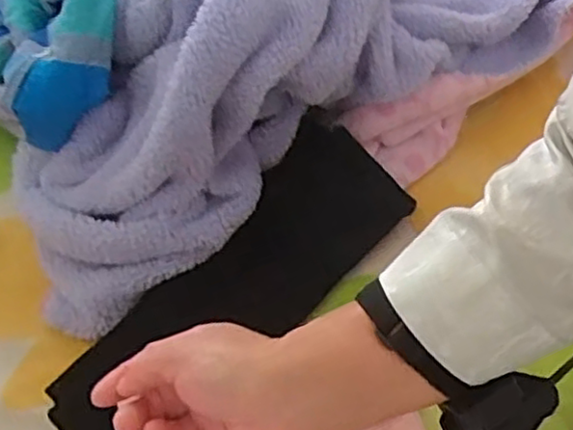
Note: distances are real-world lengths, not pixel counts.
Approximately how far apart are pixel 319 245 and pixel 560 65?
367mm

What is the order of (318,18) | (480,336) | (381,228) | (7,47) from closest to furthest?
(480,336), (318,18), (381,228), (7,47)

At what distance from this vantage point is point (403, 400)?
1.147ft

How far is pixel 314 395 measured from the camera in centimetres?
35.0

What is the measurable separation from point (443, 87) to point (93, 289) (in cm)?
38.5

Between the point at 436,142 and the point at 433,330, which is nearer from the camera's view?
the point at 433,330

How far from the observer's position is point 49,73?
23.95 inches

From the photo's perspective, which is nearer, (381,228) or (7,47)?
(381,228)

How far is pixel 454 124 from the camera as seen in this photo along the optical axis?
701 millimetres

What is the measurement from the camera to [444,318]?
1.077 feet

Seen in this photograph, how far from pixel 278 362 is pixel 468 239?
0.371ft

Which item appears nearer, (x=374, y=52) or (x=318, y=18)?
(x=318, y=18)

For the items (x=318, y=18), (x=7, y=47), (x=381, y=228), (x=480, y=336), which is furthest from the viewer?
(x=7, y=47)

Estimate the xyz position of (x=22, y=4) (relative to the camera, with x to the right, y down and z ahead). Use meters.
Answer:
(-0.271, -0.222, 0.729)

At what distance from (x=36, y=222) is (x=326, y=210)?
0.27 meters

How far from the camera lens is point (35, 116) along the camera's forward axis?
2.034 ft

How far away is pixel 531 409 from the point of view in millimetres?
347

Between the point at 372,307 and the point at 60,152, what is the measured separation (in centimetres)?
41.6

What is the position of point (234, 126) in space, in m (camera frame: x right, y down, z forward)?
(-0.044, -0.079, 0.603)

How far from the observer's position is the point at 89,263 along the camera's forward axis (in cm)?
66.2

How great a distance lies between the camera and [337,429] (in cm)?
36.0

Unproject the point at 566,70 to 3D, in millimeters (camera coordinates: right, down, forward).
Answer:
(334, -170, 760)

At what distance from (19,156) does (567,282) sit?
61.5cm
